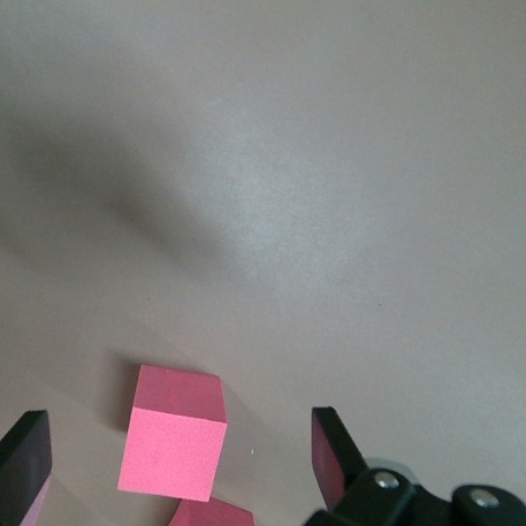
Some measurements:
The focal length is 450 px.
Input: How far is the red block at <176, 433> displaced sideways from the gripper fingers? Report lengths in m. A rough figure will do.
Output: The lateral move that lines the hand up with the red block at <176, 433> is 0.01 m to the left.
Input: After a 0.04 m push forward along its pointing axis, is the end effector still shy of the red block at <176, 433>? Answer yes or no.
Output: Yes.
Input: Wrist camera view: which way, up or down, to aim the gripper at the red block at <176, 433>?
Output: To line up on the red block at <176, 433>, the camera view shows the gripper should go down.
